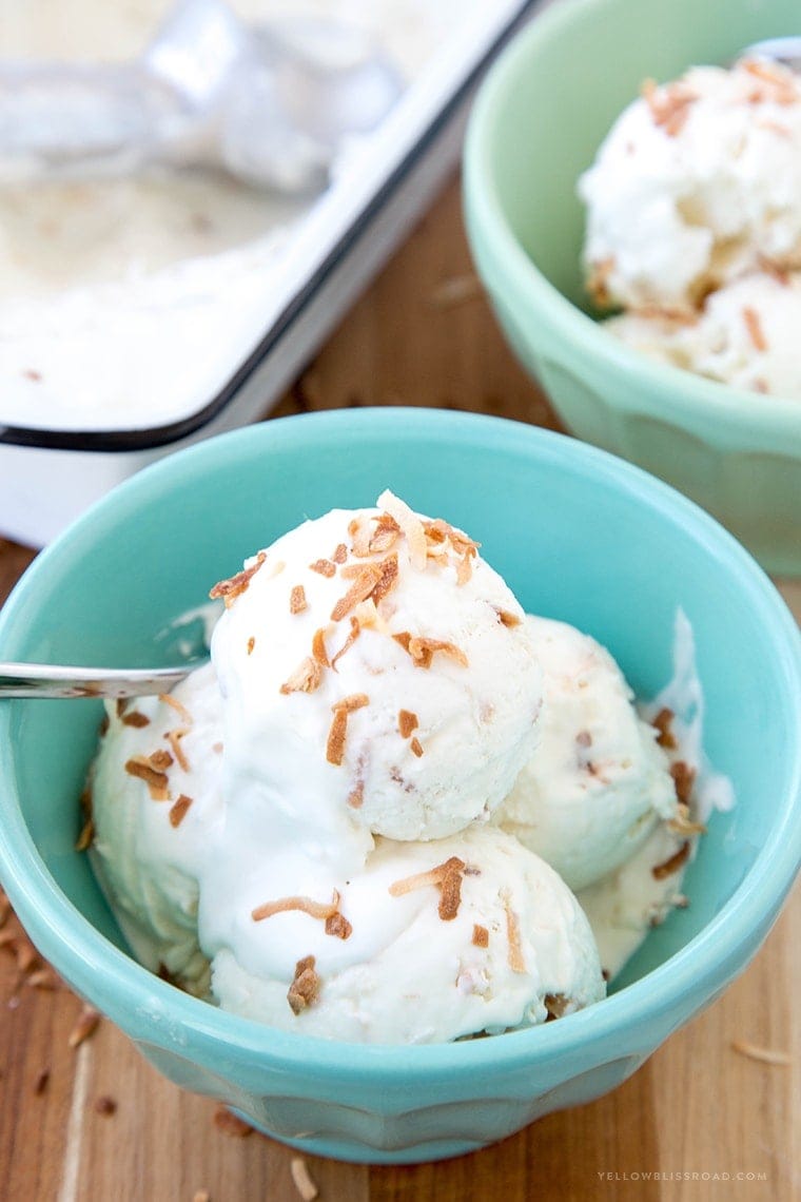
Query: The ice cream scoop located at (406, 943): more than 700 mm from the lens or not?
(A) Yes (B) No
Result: B
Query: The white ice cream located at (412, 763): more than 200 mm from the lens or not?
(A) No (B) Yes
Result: B
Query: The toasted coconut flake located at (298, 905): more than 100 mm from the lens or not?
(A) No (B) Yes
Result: B
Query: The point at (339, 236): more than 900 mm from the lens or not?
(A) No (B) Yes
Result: A
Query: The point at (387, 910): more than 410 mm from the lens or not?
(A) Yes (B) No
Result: B
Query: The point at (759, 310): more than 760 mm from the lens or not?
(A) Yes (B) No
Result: B
